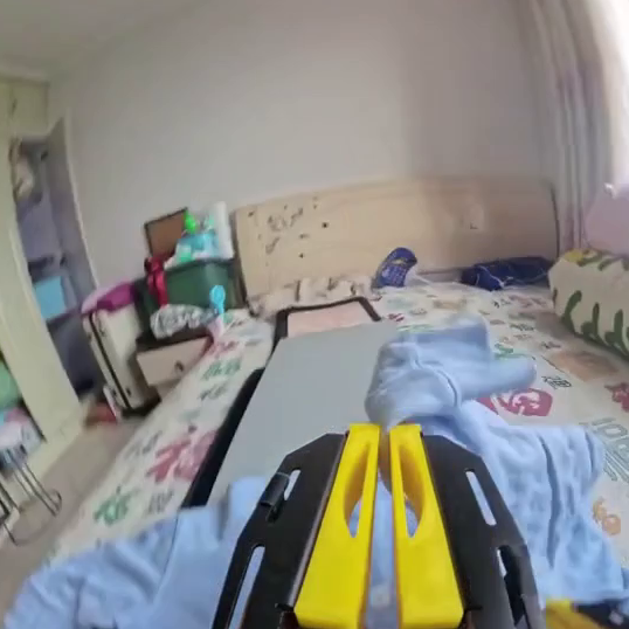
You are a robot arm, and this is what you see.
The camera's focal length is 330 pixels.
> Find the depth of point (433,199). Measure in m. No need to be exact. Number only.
1.93
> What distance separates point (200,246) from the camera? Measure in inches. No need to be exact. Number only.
76
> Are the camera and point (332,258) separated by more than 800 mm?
Yes
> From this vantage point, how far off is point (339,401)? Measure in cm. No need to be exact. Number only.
73
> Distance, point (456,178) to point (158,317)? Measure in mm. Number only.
1911
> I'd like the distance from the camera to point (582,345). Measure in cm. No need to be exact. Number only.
79
